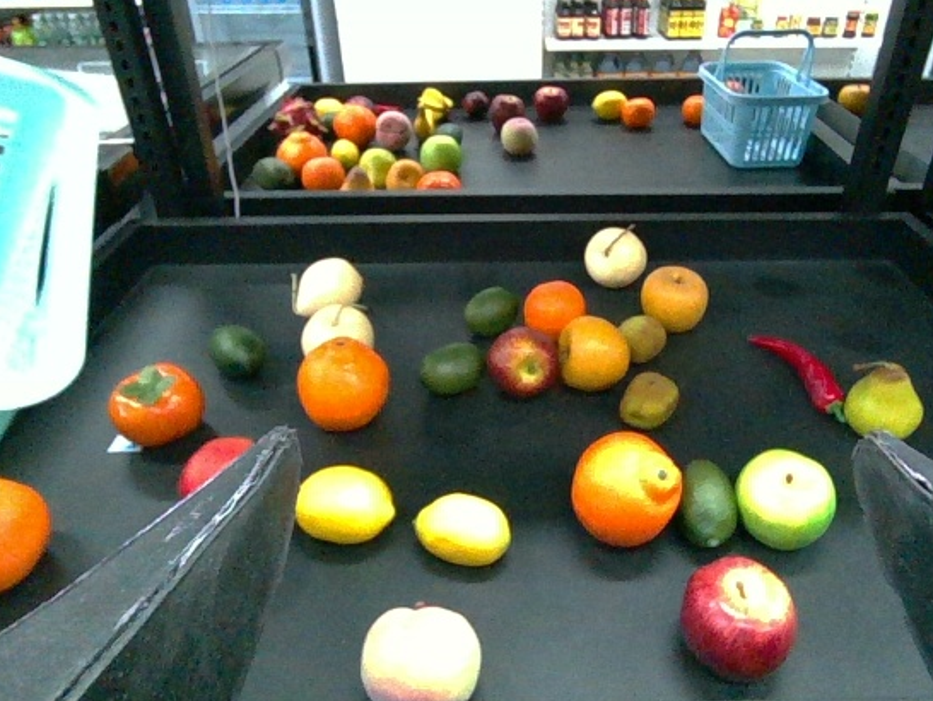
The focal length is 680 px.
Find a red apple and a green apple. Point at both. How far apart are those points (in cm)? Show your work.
Red apple: at (735, 614), depth: about 47.9 cm
Green apple: at (785, 496), depth: about 57.9 cm
Difference in the image plane: about 9.3 cm
Depth difference = 57.9 - 47.9 = 10.0 cm
Total distance = sqrt(difference in the image plane^2 + depth difference^2) = sqrt(9.3^2 + 10.0^2) = 13.7 cm
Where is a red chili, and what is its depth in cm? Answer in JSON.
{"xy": [800, 370], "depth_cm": 80.0}
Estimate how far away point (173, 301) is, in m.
0.983
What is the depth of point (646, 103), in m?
1.607
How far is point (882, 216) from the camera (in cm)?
105.4
